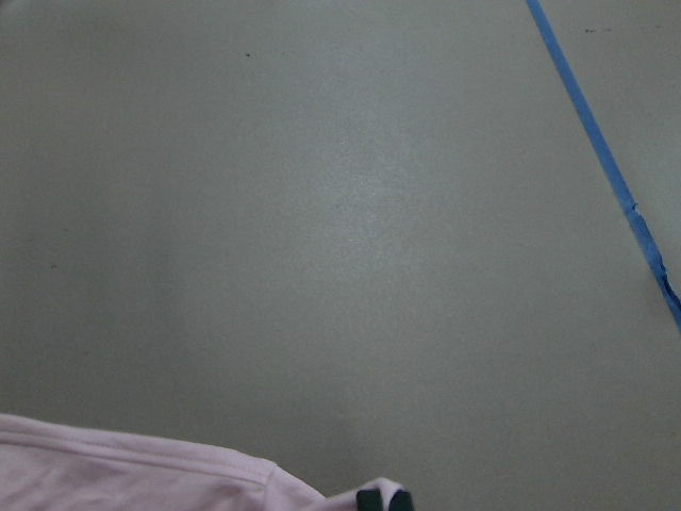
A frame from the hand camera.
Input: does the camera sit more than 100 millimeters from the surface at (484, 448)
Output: yes
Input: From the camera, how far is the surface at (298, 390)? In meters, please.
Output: 0.237 meters
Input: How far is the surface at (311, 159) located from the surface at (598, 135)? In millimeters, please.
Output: 189 millimeters
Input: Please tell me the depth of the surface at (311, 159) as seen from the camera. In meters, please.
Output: 0.295 meters
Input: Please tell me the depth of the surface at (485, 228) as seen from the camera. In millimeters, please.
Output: 284 millimeters
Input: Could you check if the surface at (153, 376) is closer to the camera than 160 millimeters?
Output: no
